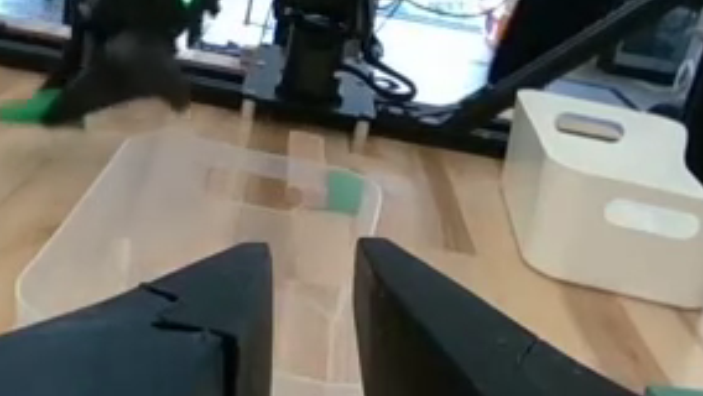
Range to pixel (602, 228)? Give it in cm. Format: JSON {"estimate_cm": 55.1}
I'm wondering how far pixel (615, 231) is from pixel (699, 16). Give it in cm. Format: JSON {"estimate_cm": 45.5}
Depth comparison between pixel (615, 231) and pixel (38, 377): which is farther? Format: JSON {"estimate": "pixel (615, 231)"}
Find the distance between pixel (100, 162) and the camera. Give it in cm. Format: JSON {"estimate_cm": 58.8}
camera distance: pixel (258, 189) less than pixel (699, 16)? Format: JSON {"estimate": true}
What's the camera depth reading for pixel (644, 305)? Give it in cm. Format: JSON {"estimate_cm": 56.9}
